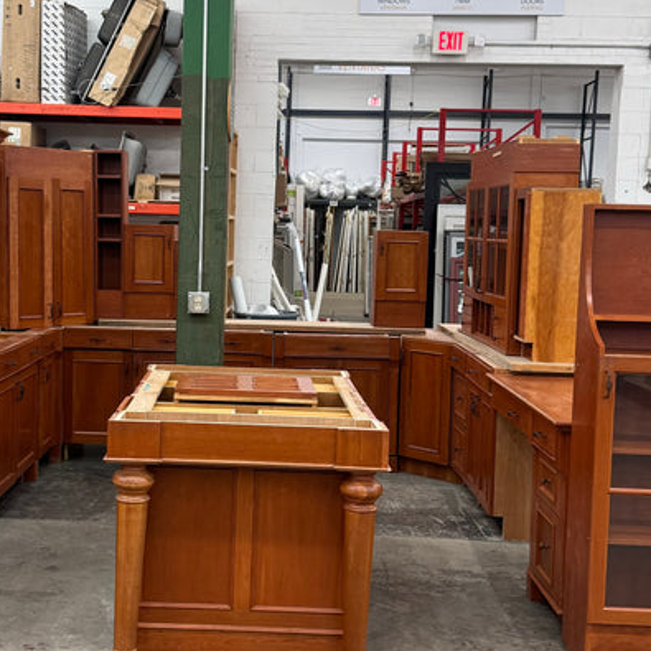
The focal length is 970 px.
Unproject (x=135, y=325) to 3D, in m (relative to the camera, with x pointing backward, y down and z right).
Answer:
(-6.98, 0.00, -1.38)

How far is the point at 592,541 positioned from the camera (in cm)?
370

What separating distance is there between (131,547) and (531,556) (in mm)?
1994

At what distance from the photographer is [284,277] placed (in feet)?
38.8

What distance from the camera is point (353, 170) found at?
17662mm

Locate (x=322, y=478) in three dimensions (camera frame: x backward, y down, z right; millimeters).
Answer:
(-3702, 578, -16)

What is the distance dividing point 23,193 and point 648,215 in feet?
13.2

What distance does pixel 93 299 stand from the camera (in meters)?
6.95

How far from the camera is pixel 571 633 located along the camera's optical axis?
3955 millimetres

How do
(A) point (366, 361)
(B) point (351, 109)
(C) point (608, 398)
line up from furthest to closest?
(B) point (351, 109), (A) point (366, 361), (C) point (608, 398)

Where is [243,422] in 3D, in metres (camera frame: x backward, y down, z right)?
(-3.58, 0.36, -0.31)

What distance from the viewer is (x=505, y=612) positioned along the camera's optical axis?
14.5 ft

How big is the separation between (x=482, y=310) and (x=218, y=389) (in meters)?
2.85

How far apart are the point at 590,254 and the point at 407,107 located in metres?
14.2

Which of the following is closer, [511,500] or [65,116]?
[511,500]

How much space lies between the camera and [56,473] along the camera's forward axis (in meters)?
6.42

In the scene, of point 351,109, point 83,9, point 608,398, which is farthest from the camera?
point 351,109

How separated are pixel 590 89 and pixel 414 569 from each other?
14.1 m

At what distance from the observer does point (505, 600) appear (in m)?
4.57

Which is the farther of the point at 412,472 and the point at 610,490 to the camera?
the point at 412,472

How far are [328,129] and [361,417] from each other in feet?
47.2

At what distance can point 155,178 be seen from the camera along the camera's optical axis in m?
7.98

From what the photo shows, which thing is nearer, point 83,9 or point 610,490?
point 610,490
